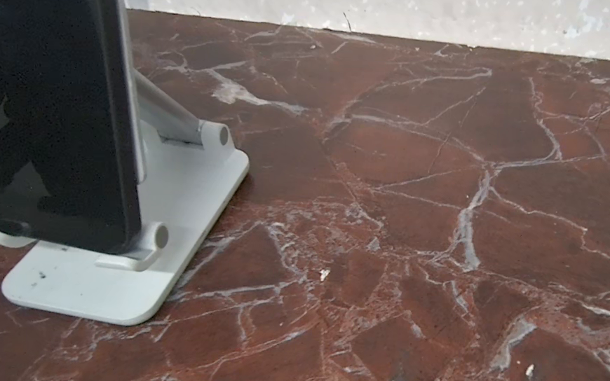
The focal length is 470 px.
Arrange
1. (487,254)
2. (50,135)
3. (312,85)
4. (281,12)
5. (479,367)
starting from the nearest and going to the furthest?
(479,367) → (50,135) → (487,254) → (312,85) → (281,12)

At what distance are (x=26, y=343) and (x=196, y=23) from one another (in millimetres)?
278

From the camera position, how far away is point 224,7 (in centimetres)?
47.6

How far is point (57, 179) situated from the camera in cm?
20.9

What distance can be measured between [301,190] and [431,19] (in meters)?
0.233

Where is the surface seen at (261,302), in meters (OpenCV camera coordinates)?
(-0.018, 0.047, 0.221)

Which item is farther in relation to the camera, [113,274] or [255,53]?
[255,53]

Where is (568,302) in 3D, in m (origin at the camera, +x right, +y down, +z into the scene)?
(0.122, 0.048, 0.196)

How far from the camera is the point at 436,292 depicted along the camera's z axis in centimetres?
21.2

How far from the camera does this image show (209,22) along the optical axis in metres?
0.435

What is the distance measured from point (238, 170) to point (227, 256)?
5.1 centimetres

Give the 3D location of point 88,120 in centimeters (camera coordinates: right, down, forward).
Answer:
(-7.0, -2.0, 19.6)

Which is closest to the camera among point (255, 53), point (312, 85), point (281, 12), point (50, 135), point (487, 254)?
point (50, 135)

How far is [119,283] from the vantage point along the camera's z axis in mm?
228

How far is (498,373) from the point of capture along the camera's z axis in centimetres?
17.7

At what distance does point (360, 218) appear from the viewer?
0.832ft

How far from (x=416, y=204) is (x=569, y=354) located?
111 mm

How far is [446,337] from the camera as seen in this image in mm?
193

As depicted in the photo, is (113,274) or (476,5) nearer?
(113,274)

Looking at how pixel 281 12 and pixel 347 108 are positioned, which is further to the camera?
pixel 281 12

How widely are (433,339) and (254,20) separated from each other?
0.355 m

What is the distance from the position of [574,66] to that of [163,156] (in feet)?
0.981

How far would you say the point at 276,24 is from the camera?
427mm
